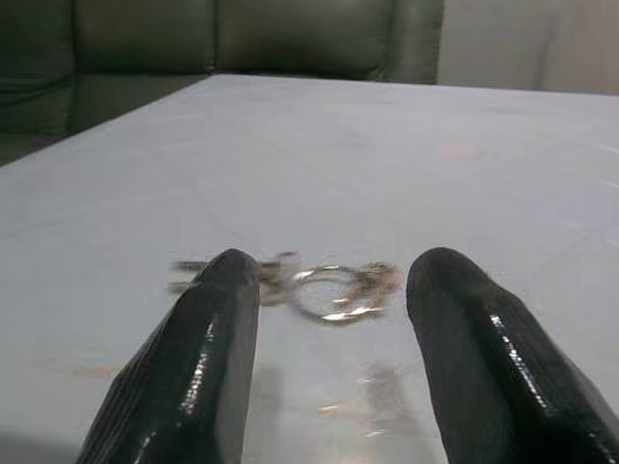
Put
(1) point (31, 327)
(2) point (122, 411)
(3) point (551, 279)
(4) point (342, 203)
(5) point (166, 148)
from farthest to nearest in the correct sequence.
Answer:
(5) point (166, 148) > (4) point (342, 203) > (3) point (551, 279) > (1) point (31, 327) > (2) point (122, 411)

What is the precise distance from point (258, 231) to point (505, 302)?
0.22m

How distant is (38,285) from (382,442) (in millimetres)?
176

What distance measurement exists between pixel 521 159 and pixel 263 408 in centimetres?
37.6

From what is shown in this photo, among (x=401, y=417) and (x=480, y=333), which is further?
(x=401, y=417)

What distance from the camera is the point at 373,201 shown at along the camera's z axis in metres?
0.34

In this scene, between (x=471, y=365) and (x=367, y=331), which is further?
(x=367, y=331)

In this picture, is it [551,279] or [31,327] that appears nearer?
[31,327]

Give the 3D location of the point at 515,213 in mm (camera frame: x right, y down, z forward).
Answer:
(141, -12, 331)

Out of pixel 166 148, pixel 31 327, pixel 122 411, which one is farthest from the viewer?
pixel 166 148

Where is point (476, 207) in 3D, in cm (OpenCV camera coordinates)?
(11.7, -1.7, 33.7)

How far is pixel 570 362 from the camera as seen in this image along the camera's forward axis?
0.218 ft

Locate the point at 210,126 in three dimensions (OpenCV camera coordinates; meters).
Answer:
(-0.104, -0.111, 0.506)

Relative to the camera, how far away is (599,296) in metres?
0.24

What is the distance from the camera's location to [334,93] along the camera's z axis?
0.71 m

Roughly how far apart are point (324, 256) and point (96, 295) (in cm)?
11.7

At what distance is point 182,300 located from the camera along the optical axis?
0.07 metres

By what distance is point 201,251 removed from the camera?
263mm

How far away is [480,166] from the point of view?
423 mm

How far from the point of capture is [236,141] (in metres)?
0.46

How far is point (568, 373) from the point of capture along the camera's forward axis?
63mm

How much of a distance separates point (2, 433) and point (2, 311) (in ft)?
0.24

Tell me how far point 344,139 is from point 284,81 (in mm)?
329
